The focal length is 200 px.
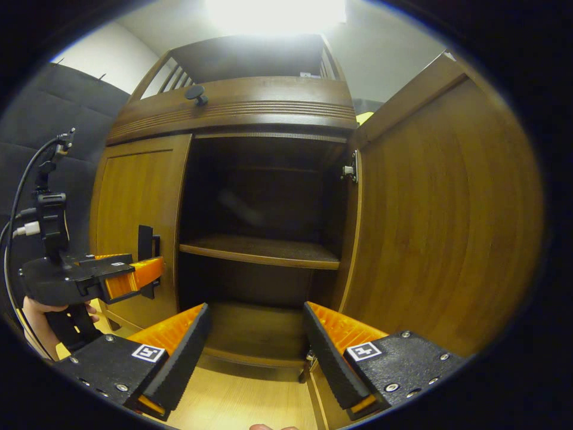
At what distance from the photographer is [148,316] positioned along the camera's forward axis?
0.274 metres

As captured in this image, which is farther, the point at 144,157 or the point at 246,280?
the point at 246,280

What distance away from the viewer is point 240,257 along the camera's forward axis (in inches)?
12.55

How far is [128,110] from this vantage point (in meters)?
0.306

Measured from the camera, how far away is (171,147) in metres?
0.296

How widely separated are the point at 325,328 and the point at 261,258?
225mm

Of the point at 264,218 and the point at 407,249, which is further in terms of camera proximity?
the point at 264,218

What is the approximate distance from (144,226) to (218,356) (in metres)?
0.366

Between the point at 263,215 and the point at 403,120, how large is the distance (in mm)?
572

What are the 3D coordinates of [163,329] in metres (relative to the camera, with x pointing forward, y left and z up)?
(0.081, 0.074, -0.084)

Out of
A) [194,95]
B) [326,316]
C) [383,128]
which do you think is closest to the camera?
[326,316]

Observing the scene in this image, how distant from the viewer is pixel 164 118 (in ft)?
0.974

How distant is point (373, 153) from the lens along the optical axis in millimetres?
213

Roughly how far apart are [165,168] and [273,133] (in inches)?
8.26

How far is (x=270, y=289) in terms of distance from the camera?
2.237 feet

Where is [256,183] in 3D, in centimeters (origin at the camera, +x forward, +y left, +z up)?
(67.3, 10.4, 13.1)

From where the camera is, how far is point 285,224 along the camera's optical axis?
666 millimetres
